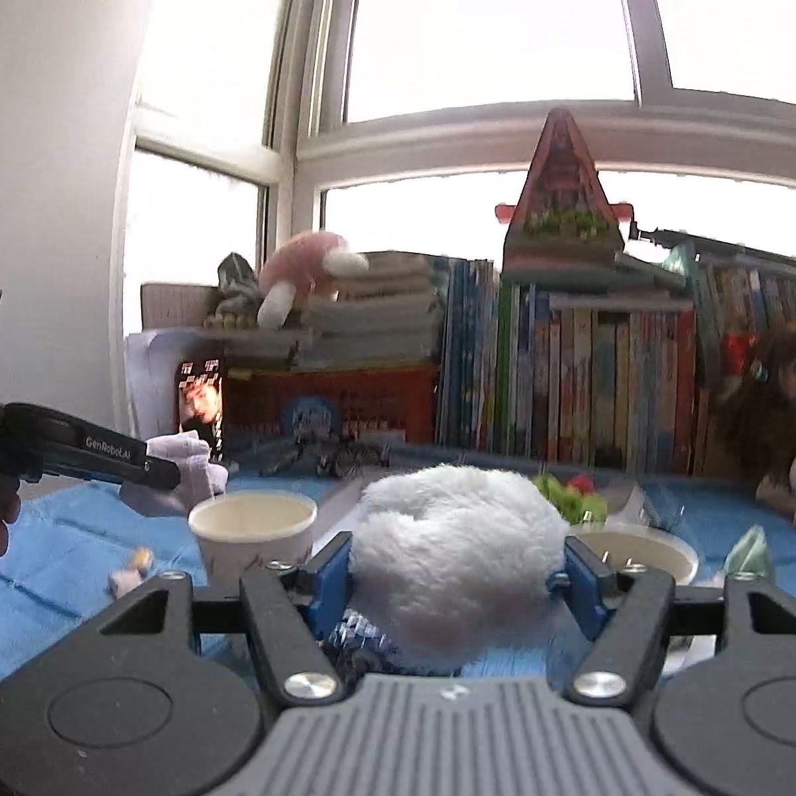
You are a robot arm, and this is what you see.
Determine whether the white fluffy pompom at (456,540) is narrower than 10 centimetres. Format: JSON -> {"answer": true}
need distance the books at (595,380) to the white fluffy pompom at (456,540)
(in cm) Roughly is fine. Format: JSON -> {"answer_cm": 61}
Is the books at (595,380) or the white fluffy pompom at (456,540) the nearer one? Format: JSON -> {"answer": "white fluffy pompom"}
